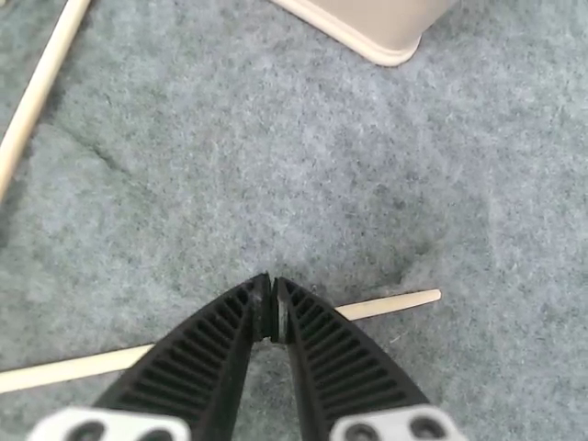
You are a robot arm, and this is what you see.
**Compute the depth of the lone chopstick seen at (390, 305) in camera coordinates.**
Approximately 160 mm.

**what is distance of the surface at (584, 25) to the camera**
Depth: 221 mm.

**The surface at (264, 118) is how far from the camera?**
161 mm or so.

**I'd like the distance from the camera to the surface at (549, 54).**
The depth is 209 mm.

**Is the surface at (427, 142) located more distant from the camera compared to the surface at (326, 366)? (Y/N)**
Y

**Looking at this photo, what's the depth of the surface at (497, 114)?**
Depth: 194 mm.

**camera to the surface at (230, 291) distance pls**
Roughly 120 mm.

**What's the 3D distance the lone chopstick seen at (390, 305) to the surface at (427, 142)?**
About 72 mm.

